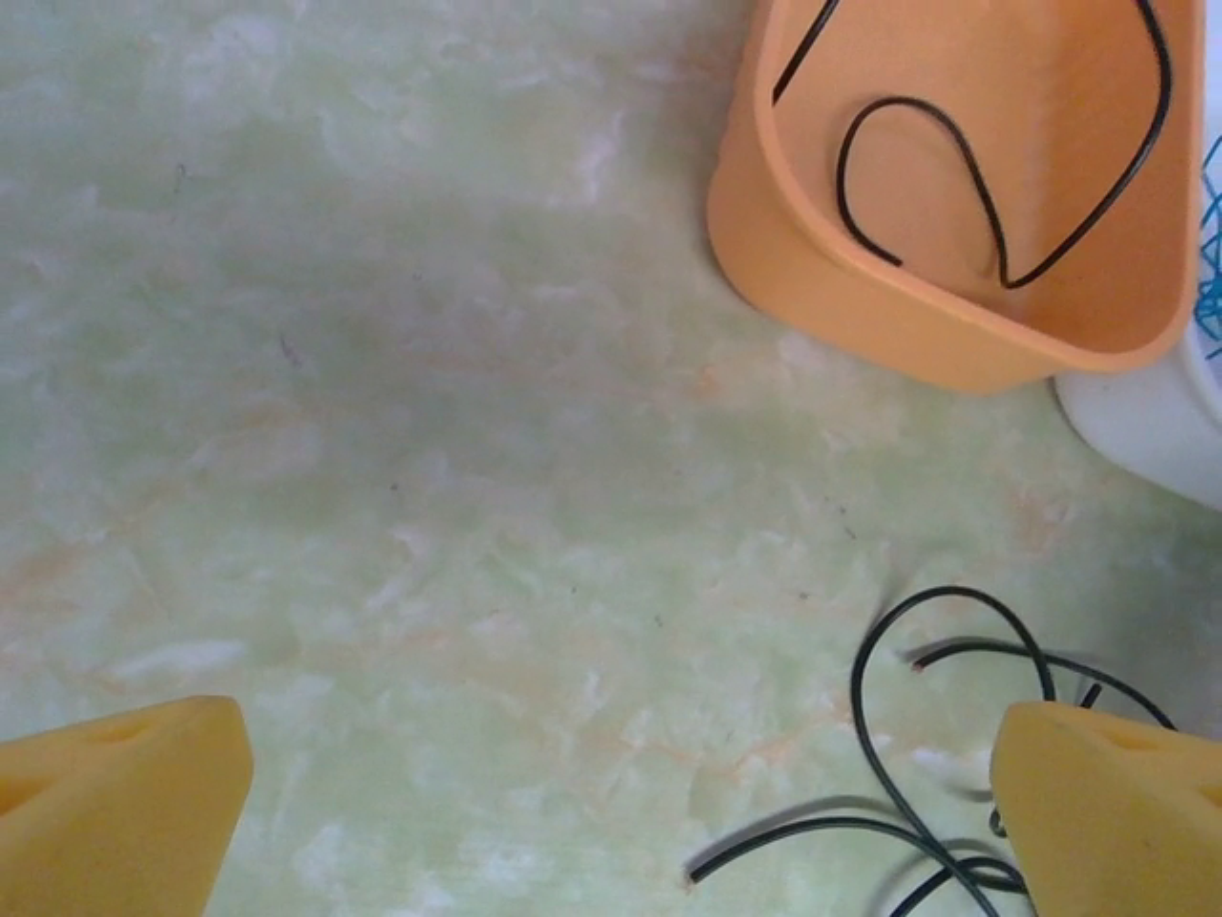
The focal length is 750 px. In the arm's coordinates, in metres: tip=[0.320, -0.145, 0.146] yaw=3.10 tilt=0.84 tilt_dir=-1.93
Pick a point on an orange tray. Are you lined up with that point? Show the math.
Orange tray: pixel (1045, 81)
Spot straight below the gripper: (467, 678)
Offset right in the image: about 0.236 m
Offset up in the image: about 0.259 m
Image right, in the arm's axes = (cos(yaw), sin(yaw)) = (cos(3.10), sin(3.10)) = (-0.999, 0.042)
Image up, in the arm's axes = (-sin(yaw), cos(yaw)) = (-0.042, -0.999)
Move = offset right * image right + offset up * image up = 0.236 * (-0.999, 0.042) + 0.259 * (-0.042, -0.999) = (-0.247, -0.249) m
Goal = tip + move = (0.320, -0.145) + (-0.247, -0.249) = (0.073, -0.394) m
Distance to move = sqrt((-0.247)^2 + (-0.249)^2) = 0.351 m
Lined up (within 0.02 m)? 0.351 >= 0.02, so no
